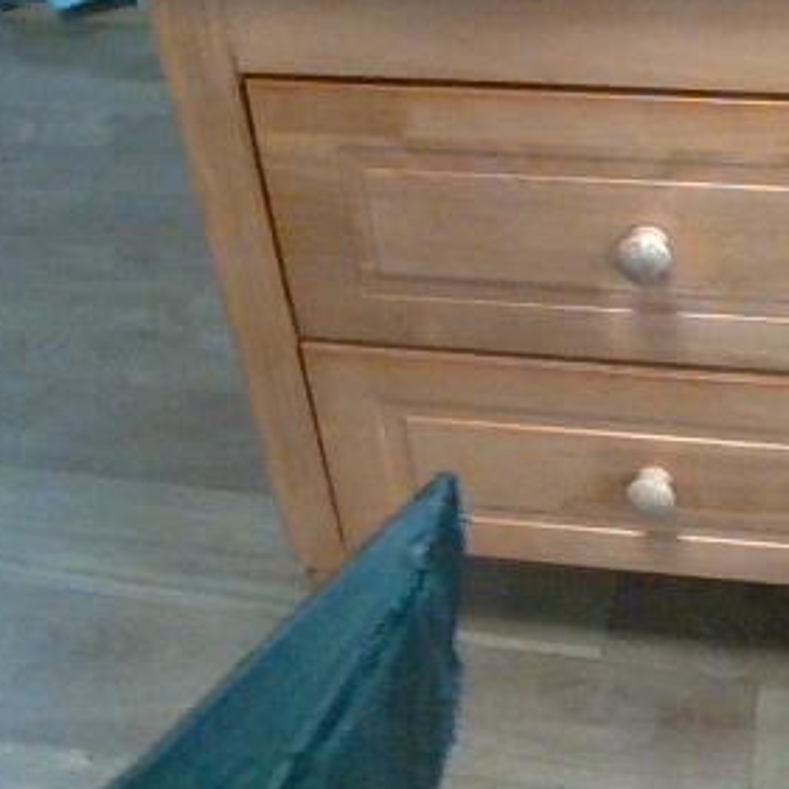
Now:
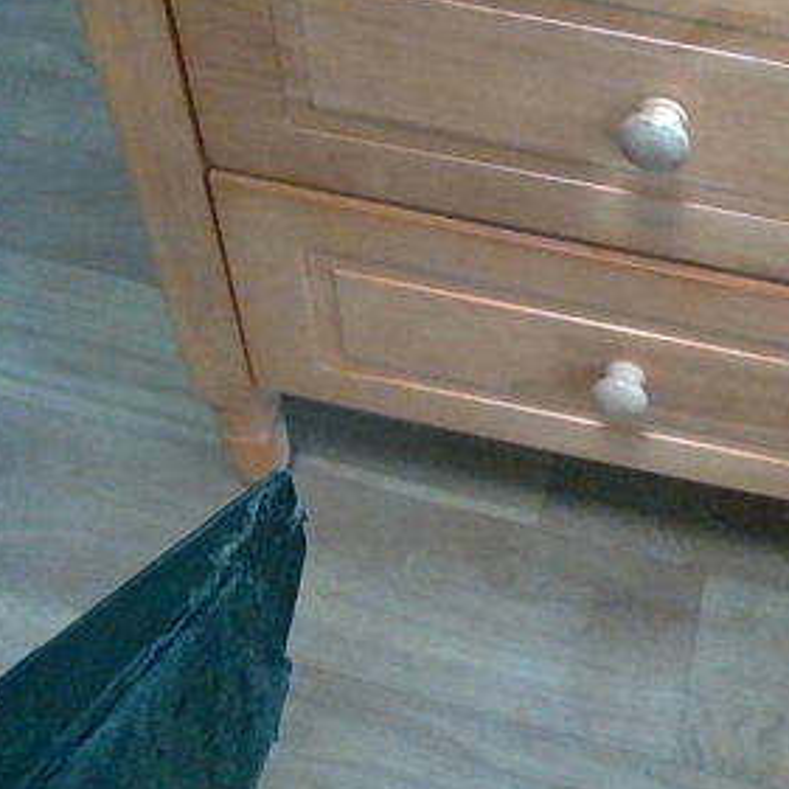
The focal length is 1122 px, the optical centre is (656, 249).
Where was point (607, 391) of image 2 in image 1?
[640, 491]
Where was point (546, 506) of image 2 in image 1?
[607, 641]
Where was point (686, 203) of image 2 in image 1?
[678, 313]
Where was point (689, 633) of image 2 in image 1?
[748, 738]
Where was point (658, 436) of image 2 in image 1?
[691, 538]
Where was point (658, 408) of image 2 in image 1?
[686, 508]
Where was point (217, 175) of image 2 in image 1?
[308, 345]
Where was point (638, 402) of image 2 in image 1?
[667, 500]
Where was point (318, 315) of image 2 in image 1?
[395, 463]
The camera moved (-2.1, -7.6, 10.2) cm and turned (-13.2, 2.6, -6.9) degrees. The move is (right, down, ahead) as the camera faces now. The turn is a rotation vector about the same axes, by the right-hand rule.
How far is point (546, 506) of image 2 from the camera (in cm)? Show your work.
Same point in image 1: (607, 641)
Lens distortion: small
Corrected for the turn = (607, 641) rotated by (13.2, -2.6, 6.9) degrees = (530, 358)
Shift in y = 358 - 506 = -148 px
Pixels from centre = 358 - 249 = 109 px
Depth = (focal length * move down - pixels from centre * move ahead) / shift = (1122 * (-7.6) - 109 * 10.2) / (-148) = (-8527.2 - 1111.8) / (-148) = -9639 / (-148) = 65.1 cm
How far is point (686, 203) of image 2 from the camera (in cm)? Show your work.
Same point in image 1: (678, 313)
Lens distortion: small
Corrected for the turn = (678, 313) rotated by (13.2, -2.6, 6.9) degrees = (635, 52)
Shift in y = 52 - 203 = -151 px
Pixels from centre = 52 - 249 = -197 px
Depth = (focal length * move down - pixels from centre * move ahead) / shift = (1122 * (-7.6) - (-197) * 10.2) / (-151) = (-8527.2 - (-2009.4)) / (-151) = -6517.8 / (-151) = 43.2 cm
